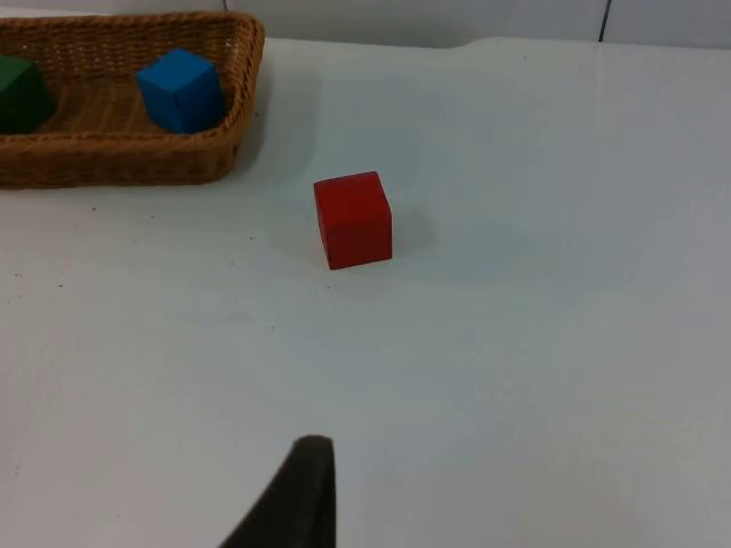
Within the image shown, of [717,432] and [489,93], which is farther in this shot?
[489,93]

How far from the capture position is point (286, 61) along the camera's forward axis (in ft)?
2.354

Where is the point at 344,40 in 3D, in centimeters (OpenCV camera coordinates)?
(-2.2, -27.8, 76.6)

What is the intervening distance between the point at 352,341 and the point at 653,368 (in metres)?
0.200

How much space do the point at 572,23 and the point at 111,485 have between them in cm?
60.1

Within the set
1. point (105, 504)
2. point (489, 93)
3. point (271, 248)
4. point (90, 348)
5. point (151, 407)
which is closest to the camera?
point (105, 504)

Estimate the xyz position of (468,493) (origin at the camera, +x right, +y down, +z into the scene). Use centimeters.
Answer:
(6.2, 11.8, 41.1)

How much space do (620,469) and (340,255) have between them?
23.8 cm

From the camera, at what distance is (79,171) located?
1.904 feet

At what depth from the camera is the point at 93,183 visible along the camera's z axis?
59.6cm

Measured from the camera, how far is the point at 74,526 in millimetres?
409

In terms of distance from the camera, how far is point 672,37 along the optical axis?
696mm

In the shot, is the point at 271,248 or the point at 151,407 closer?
the point at 151,407

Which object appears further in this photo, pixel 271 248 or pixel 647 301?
pixel 271 248

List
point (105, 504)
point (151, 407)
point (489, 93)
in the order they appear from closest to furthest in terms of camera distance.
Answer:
point (105, 504), point (151, 407), point (489, 93)

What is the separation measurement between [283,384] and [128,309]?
137mm

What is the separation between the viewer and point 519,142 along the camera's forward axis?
2.029ft

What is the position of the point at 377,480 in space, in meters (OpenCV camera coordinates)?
(0.008, 0.112, 0.419)

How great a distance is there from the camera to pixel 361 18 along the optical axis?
0.744 m

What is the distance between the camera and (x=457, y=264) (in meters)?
0.527

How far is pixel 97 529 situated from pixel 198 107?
361 millimetres

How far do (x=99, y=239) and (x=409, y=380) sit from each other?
281mm

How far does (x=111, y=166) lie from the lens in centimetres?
57.1
